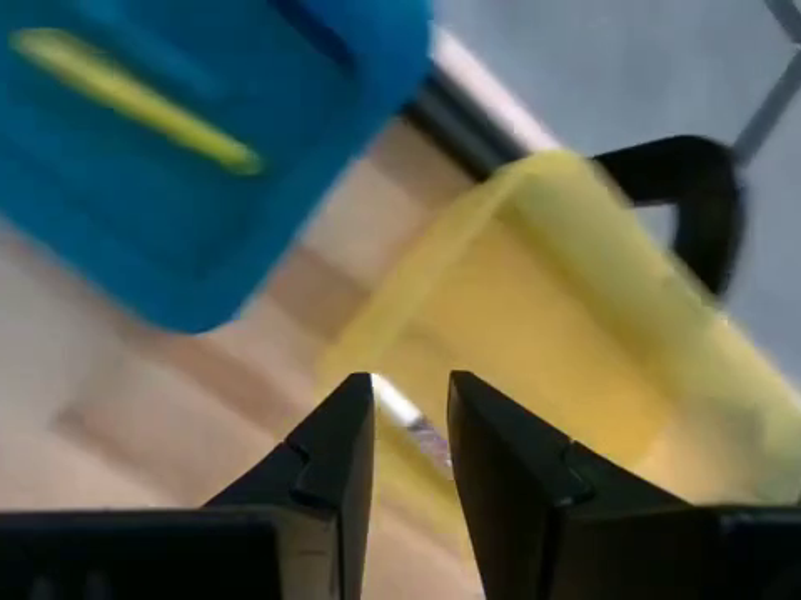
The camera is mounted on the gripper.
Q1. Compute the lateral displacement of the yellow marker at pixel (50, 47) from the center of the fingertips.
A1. 0.12 meters to the left or so.

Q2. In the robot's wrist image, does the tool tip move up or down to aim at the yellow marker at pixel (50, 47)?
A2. Looks like up.

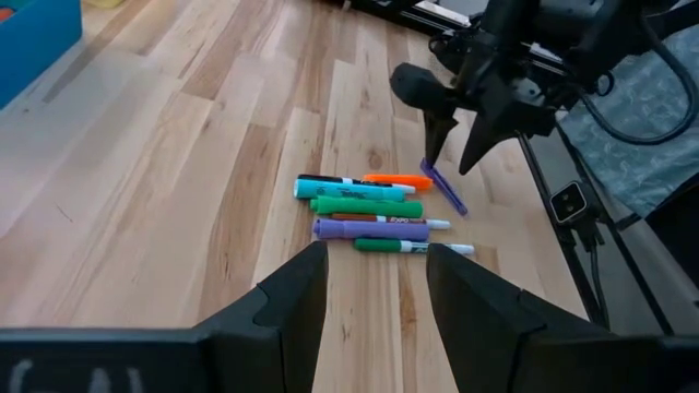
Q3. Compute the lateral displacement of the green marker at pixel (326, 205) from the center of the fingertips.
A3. 0.04 meters to the left or so.

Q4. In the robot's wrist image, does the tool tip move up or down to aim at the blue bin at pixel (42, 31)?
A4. Looks like up.

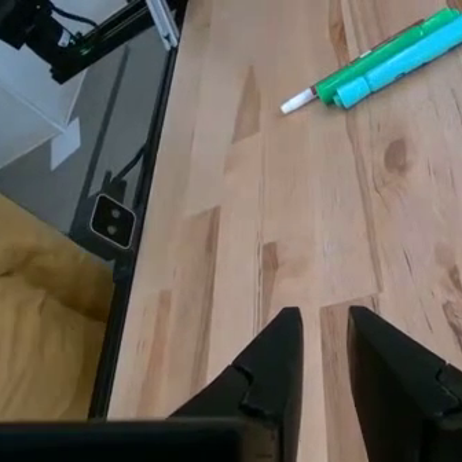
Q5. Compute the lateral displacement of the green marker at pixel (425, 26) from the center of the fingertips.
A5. 0.10 meters to the right or so.

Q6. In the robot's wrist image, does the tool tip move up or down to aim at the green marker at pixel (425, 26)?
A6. Looks like up.

